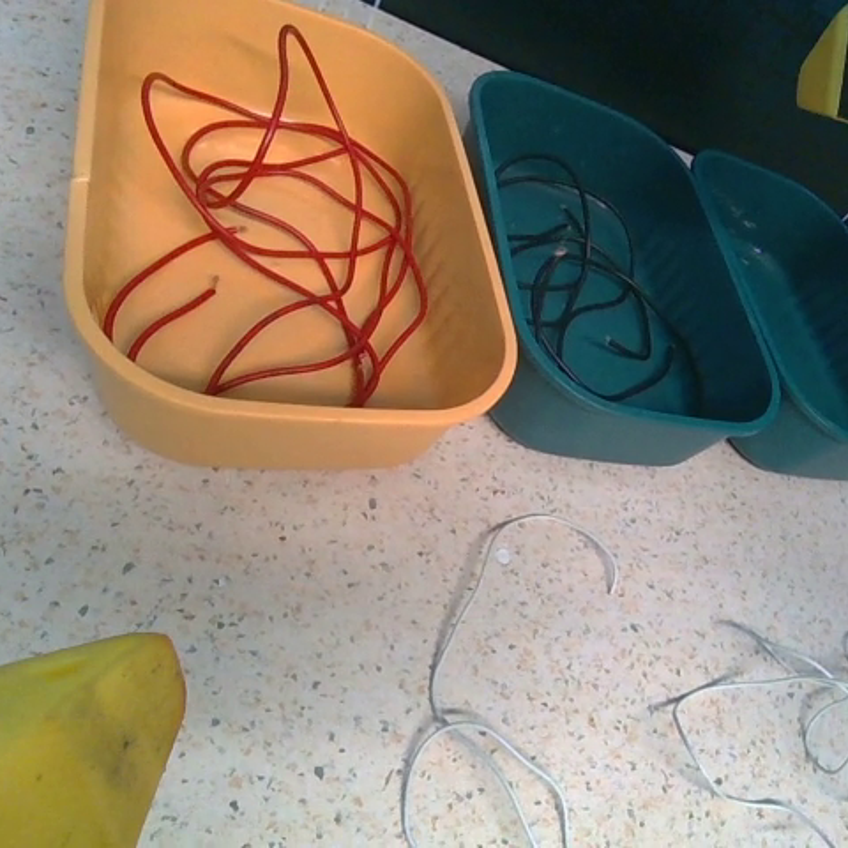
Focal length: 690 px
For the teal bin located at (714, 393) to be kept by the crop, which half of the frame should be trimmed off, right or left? left
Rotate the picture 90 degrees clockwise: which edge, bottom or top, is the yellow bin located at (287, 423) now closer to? top
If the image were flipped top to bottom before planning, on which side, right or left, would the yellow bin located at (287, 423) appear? left
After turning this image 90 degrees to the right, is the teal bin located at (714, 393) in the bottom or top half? bottom
